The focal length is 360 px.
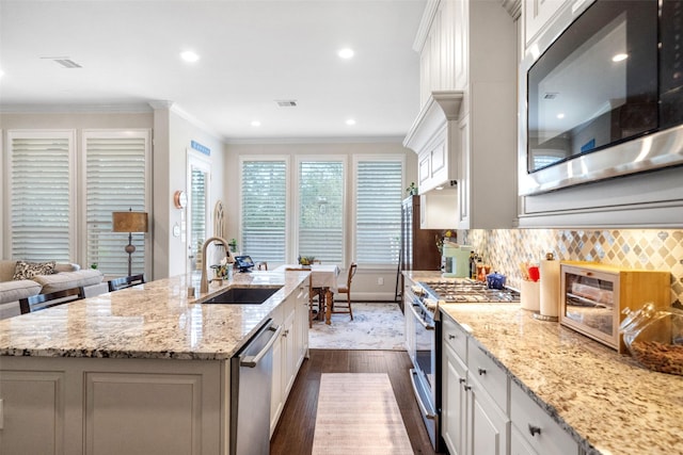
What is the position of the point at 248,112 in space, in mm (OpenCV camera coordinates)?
(-1413, -1744, 5449)

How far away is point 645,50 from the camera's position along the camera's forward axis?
0.86 m

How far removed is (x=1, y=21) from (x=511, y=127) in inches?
163

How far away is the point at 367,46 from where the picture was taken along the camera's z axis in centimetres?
341

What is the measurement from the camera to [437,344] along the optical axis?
2164mm

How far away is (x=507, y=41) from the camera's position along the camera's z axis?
7.02 ft

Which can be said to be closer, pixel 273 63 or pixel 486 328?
pixel 486 328

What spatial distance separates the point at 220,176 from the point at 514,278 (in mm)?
5738

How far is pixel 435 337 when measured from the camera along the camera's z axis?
7.07 ft

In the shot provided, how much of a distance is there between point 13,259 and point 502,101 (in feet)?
22.2

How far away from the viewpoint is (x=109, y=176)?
5258 millimetres

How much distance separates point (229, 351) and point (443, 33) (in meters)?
2.58

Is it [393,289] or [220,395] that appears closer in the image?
[220,395]

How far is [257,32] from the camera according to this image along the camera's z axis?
3.20 meters

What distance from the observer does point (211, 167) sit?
253 inches

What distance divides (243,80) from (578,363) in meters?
4.23

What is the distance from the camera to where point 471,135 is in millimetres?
2119

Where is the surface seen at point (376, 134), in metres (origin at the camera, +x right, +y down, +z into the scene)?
(0.64, -1.72, 6.66)

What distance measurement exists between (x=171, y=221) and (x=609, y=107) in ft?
17.0

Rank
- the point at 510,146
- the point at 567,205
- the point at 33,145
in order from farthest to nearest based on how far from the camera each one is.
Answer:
the point at 33,145
the point at 510,146
the point at 567,205

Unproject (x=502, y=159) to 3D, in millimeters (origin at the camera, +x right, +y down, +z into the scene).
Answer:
(941, -400, 2109)

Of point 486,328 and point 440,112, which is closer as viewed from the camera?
point 486,328

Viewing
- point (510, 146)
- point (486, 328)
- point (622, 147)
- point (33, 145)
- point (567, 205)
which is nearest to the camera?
point (622, 147)
